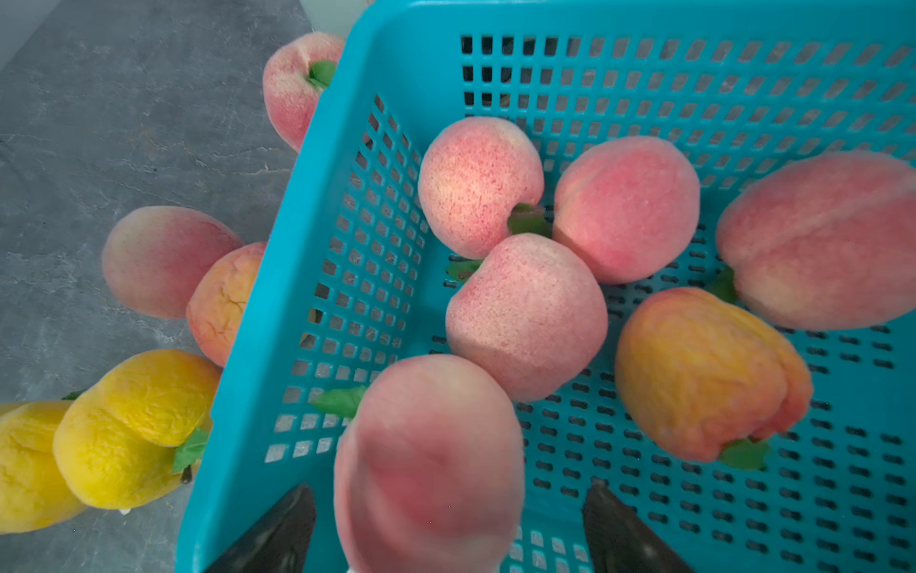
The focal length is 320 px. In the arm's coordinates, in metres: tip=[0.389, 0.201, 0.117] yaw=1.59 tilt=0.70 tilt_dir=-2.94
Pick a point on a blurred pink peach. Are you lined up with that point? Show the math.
Blurred pink peach: at (430, 461)
Spot straight below the gripper: (453, 460)
Gap right in the image ≈ -0.007 m
Gap up in the image ≈ -0.001 m
Image right, in the arm's axes = (cos(yaw), sin(yaw)) = (cos(1.59), sin(1.59)) = (-0.019, 1.000)
Image up, in the arm's axes = (-sin(yaw), cos(yaw)) = (-1.000, -0.019)
Move = gap right × image right + gap up × image up = -0.007 × (-0.019, 1.000) + (-0.001) × (-1.000, -0.019) = (0.001, -0.007) m
Goal = tip + move = (0.389, 0.201) + (0.001, -0.007) = (0.390, 0.194) m
Distance to move = √(0.001² + (-0.007)²) = 0.007 m
Lined up (within 0.02 m)? 0.007 < 0.02, so yes
